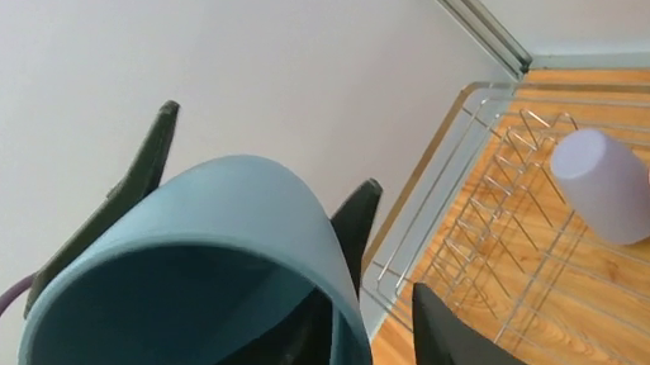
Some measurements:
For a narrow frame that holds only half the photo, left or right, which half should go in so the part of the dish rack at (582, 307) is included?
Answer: Right.
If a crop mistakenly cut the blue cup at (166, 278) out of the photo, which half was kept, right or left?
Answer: Right.
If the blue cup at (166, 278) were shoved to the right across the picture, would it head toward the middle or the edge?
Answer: The middle.
